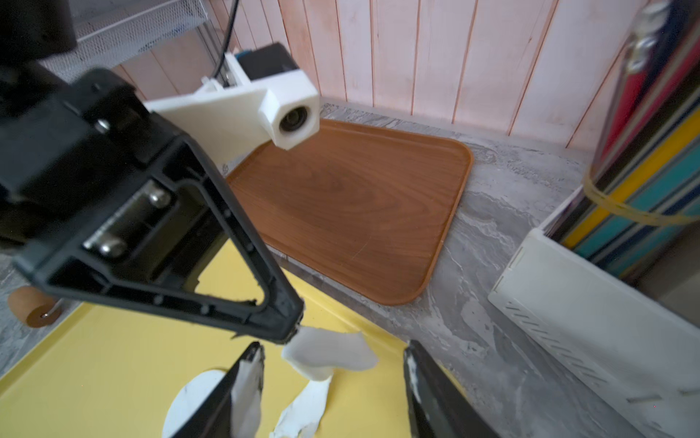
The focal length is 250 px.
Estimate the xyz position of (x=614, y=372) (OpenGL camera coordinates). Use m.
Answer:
(0.177, -0.093, -0.155)

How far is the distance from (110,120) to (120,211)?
3.0 centimetres

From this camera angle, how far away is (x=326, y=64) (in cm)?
49.2

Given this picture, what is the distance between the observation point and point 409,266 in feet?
0.774

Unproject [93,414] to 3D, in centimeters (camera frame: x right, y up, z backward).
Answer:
(-21.5, -16.5, -21.7)

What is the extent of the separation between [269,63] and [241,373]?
0.140 meters

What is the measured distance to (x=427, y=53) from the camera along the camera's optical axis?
1.197 feet

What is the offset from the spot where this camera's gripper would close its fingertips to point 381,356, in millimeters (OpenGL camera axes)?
(36, -54, -100)

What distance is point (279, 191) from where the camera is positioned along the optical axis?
0.345 metres

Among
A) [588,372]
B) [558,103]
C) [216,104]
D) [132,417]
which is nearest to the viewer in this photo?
[216,104]

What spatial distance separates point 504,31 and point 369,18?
19.6 cm

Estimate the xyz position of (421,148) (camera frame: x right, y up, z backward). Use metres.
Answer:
(0.117, 0.087, -0.337)

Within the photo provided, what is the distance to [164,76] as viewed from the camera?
559mm

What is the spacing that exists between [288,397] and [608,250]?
9.05 inches

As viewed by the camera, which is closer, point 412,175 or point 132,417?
point 132,417

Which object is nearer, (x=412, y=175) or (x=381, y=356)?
(x=381, y=356)

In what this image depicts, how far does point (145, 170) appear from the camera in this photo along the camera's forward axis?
3.53 inches

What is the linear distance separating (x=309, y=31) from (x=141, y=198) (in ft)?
1.650

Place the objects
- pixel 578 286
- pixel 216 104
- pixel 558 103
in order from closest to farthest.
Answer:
pixel 216 104
pixel 578 286
pixel 558 103

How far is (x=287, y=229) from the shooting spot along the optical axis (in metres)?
0.300

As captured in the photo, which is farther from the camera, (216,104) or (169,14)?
(169,14)

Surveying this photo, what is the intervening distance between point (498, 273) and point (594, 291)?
8.6 centimetres

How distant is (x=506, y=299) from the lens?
7.37 inches

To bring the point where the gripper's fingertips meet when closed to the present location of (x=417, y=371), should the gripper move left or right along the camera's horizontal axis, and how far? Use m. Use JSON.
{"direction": "right", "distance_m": 0.028}

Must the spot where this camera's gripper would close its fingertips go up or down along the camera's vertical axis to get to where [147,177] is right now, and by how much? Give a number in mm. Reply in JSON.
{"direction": "up", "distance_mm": 63}

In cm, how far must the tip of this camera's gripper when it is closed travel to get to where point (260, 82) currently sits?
12.8

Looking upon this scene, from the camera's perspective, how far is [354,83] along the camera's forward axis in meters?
0.477
